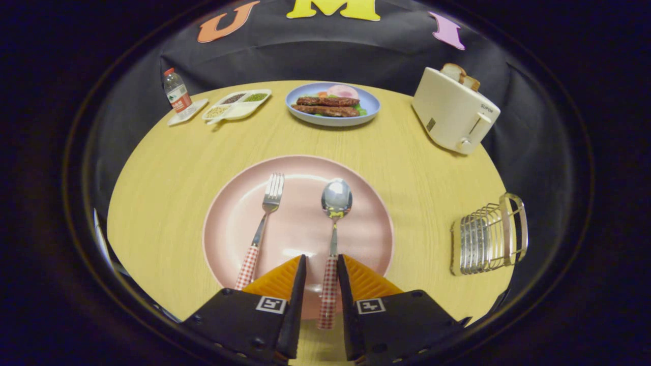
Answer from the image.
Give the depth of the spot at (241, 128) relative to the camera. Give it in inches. 10.7
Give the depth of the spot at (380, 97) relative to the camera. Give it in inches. 15.7
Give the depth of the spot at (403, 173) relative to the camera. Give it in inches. 9.3
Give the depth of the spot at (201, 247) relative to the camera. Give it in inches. 5.4
